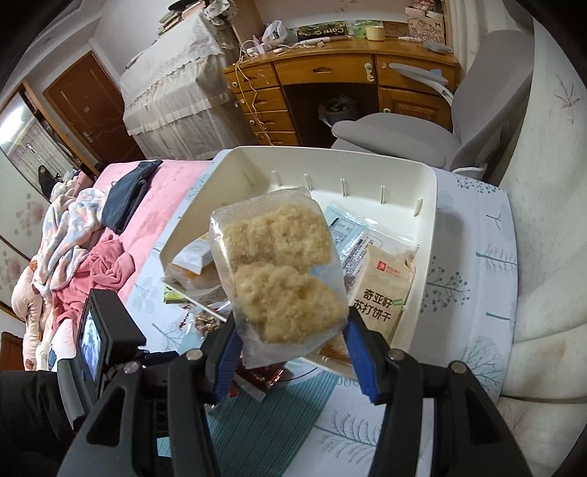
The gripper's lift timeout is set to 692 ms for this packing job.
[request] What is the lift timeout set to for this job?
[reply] 692 ms
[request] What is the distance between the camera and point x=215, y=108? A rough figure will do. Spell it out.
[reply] One hundred twelve centimetres.
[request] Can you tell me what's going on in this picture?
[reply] A clear bag holding two golden-brown, crumbly-looking round pieces is held by black gripper arms over a white bin of packaged items, in a bedroom with a desk, a grey chair and a pink bed.
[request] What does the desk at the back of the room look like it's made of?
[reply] It looks like it's made of brown wood.
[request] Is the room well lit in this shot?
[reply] Yes, the room is bright and things are easy to make out.
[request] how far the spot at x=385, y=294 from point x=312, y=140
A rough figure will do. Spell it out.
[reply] One hundred thirty-eight centimetres.
